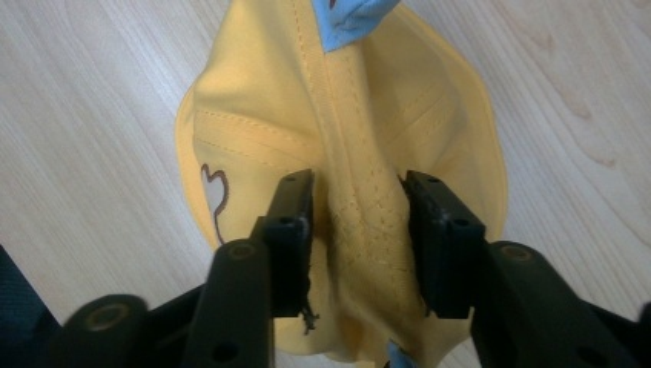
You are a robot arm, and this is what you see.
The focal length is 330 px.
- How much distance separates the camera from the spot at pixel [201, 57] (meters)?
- 0.198 meters
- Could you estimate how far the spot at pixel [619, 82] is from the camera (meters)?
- 0.200 meters
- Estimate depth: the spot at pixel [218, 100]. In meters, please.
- 0.105 meters
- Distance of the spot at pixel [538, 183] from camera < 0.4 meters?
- yep
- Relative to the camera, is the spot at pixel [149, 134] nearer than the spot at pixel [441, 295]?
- nope
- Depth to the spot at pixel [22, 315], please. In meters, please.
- 0.220 meters
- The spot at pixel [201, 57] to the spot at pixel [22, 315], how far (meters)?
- 0.208 meters
